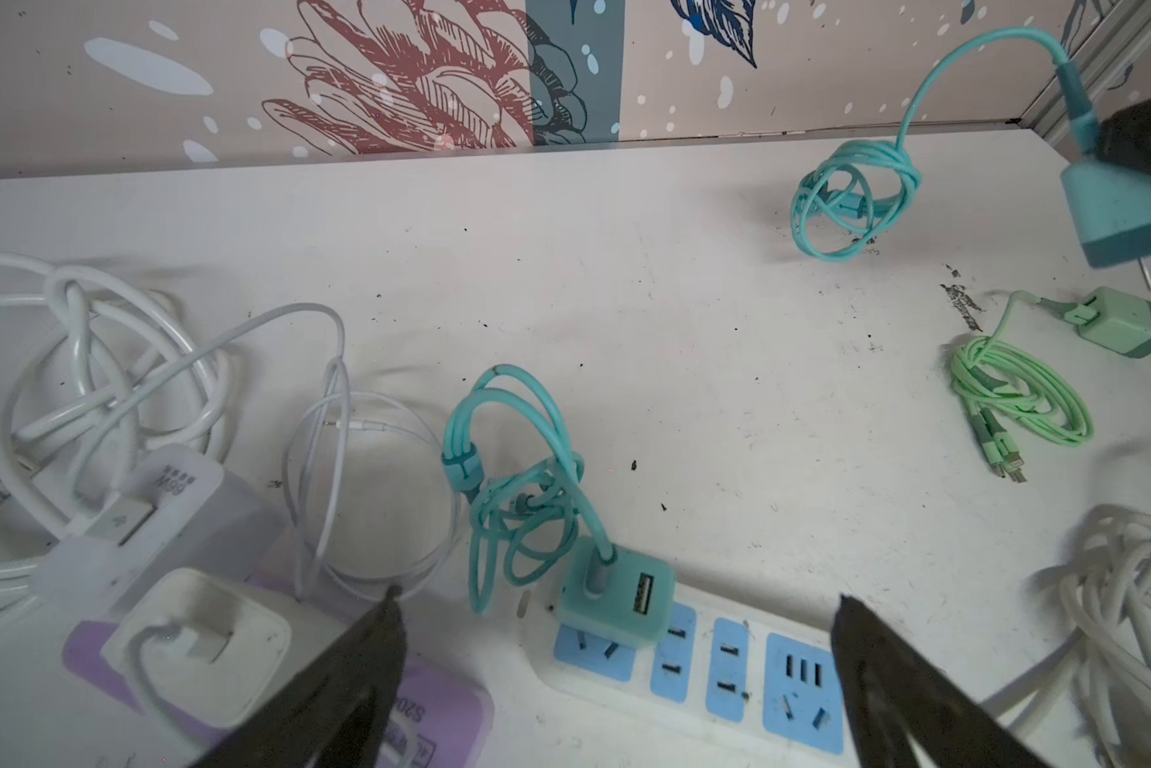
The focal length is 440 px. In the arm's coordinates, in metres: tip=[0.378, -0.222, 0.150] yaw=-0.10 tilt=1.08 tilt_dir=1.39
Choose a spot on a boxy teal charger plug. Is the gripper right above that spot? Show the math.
Boxy teal charger plug: at (614, 603)
Spot straight below the gripper: (581, 652)
Offset right in the image ≈ 0.009 m
Offset up in the image ≈ 0.012 m
Image right, in the arm's axes = (cos(yaw), sin(yaw)) = (cos(-0.10), sin(-0.10)) = (0.995, -0.100)
Image up, in the arm's axes = (-sin(yaw), cos(yaw)) = (0.100, 0.995)
Move = offset right * image right + offset up * image up = 0.009 * (0.995, -0.100) + 0.012 * (0.100, 0.995) = (0.010, 0.011) m
Goal = tip + move = (0.378, -0.222) + (0.010, 0.011) = (0.388, -0.211) m
Length of the move = sqrt(0.010^2 + 0.011^2) = 0.015 m
Lined up (within 0.02 m)? 0.015 < 0.02, so yes
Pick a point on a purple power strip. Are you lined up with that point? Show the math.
Purple power strip: at (449, 709)
Spot straight below the gripper: (581, 652)
Offset right in the image ≈ -0.050 m
Offset up in the image ≈ -0.017 m
Image right, in the arm's axes = (cos(yaw), sin(yaw)) = (cos(-0.10), sin(-0.10)) = (0.995, -0.100)
Image up, in the arm's axes = (-sin(yaw), cos(yaw)) = (0.100, 0.995)
Move = offset right * image right + offset up * image up = -0.050 * (0.995, -0.100) + (-0.017) * (0.100, 0.995) = (-0.051, -0.012) m
Goal = tip + move = (0.378, -0.222) + (-0.051, -0.012) = (0.327, -0.234) m
Length of the move = sqrt((-0.051)^2 + (-0.012)^2) = 0.052 m
Lined up (within 0.02 m)? 0.052 >= 0.02, so no
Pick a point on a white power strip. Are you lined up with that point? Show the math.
White power strip: at (754, 684)
Spot straight below the gripper: (581, 652)
Offset right in the image ≈ 0.074 m
Offset up in the image ≈ -0.011 m
Image right, in the arm's axes = (cos(yaw), sin(yaw)) = (cos(-0.10), sin(-0.10)) = (0.995, -0.100)
Image up, in the arm's axes = (-sin(yaw), cos(yaw)) = (0.100, 0.995)
Move = offset right * image right + offset up * image up = 0.074 * (0.995, -0.100) + (-0.011) * (0.100, 0.995) = (0.073, -0.018) m
Goal = tip + move = (0.378, -0.222) + (0.073, -0.018) = (0.451, -0.240) m
Length of the move = sqrt(0.073^2 + (-0.018)^2) = 0.075 m
Lined up (within 0.02 m)? 0.075 >= 0.02, so no
